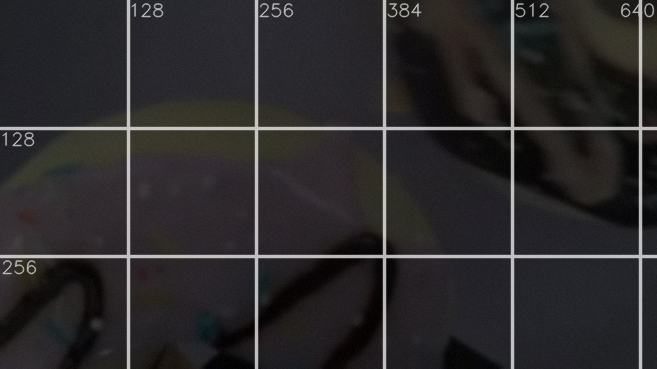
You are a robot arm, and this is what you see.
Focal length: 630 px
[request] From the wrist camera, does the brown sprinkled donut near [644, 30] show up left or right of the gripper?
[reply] Right
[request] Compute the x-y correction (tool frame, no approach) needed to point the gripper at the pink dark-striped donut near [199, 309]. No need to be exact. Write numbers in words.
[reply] Twenty-three millimetres to the left, twenty millimetres up
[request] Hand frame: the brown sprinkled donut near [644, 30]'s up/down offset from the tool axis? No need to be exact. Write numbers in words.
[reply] Fifty-three millimetres up
